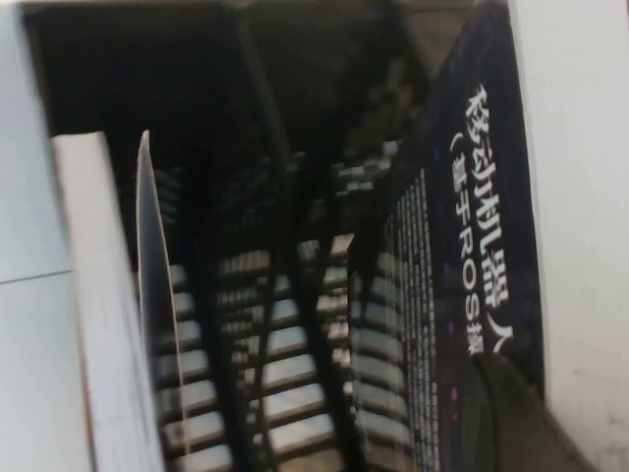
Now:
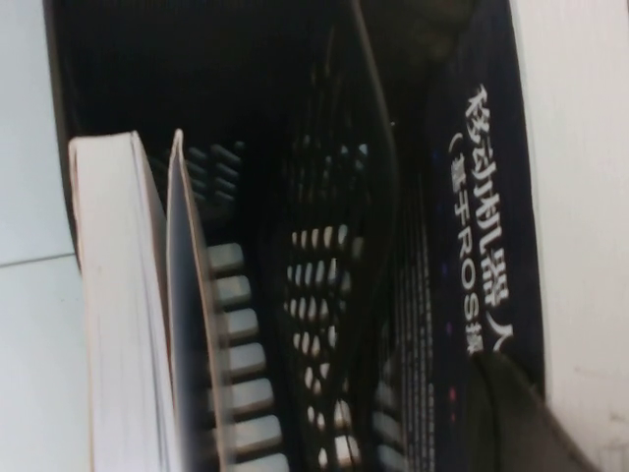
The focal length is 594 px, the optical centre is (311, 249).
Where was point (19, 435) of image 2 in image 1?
out of view
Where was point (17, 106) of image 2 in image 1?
out of view
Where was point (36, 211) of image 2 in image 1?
out of view
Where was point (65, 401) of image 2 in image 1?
[14, 411]
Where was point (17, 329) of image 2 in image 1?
out of view
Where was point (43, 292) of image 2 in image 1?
out of view
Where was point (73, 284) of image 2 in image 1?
[20, 308]
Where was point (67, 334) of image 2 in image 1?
[15, 352]
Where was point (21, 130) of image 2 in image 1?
out of view
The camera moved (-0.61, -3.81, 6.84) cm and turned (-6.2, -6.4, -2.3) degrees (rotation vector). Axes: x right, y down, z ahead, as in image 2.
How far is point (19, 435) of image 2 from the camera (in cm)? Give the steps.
Same point in image 1: out of view, so can't triangulate
Depth ≈ 36.7 cm
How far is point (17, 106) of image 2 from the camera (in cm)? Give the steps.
Same point in image 1: out of view, so can't triangulate
Depth ≈ 43.5 cm
